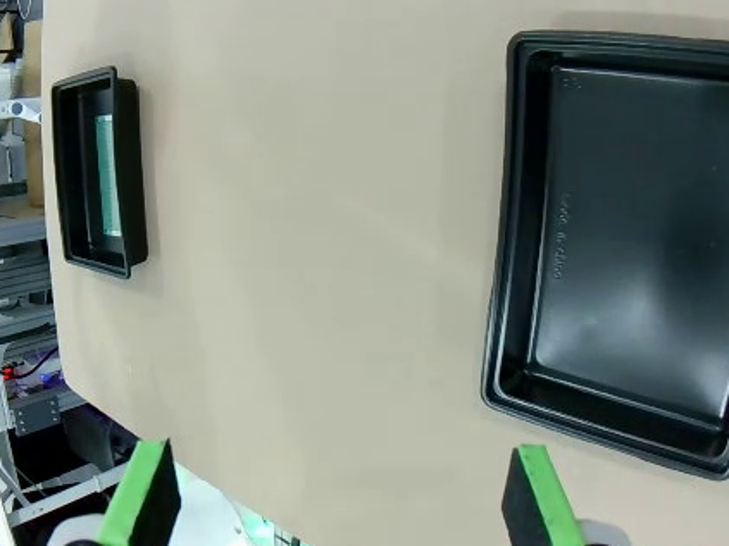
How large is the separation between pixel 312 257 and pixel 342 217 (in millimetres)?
39

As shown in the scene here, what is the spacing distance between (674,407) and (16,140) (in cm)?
227.2

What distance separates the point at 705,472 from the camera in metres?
0.245

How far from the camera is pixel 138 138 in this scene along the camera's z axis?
1.691ft

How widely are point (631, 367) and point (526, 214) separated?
0.096 meters

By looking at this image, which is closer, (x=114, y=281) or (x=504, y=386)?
(x=504, y=386)

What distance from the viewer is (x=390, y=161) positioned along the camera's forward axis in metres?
0.363

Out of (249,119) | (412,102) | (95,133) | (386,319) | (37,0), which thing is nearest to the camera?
(412,102)

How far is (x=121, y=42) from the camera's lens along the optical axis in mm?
517

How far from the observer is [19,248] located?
80.60 inches

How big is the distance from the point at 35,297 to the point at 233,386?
6.517 ft

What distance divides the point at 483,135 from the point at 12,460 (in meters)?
2.617

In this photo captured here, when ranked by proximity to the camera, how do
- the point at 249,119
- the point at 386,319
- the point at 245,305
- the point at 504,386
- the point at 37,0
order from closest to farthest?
1. the point at 504,386
2. the point at 386,319
3. the point at 249,119
4. the point at 245,305
5. the point at 37,0

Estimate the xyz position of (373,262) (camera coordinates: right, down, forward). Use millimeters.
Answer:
(5, -6, 385)

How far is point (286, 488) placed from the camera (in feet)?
1.577

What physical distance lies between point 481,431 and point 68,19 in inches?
22.94

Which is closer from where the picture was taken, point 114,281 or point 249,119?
point 249,119

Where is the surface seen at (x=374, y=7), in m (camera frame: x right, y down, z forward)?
(0.007, -0.160, 0.348)

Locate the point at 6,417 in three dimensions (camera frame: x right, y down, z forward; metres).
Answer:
(-1.037, 0.419, 1.541)

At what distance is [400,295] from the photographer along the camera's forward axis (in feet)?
1.237

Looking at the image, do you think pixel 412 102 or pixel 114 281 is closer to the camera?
pixel 412 102

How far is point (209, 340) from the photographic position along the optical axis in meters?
0.508

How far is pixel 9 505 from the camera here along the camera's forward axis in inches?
66.84
